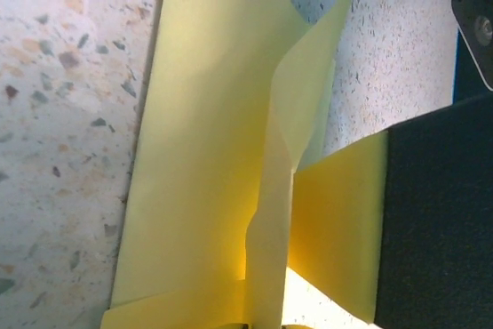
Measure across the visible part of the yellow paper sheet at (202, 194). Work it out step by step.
Physical size: about 3.6 cm
Edge pixels: (132, 182), (289, 211)
Size in pixels = sqrt((289 - 132)^2 + (211 - 182)^2) = 160 px
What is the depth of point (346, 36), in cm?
16.1
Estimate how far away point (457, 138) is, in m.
0.058
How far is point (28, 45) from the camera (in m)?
0.056
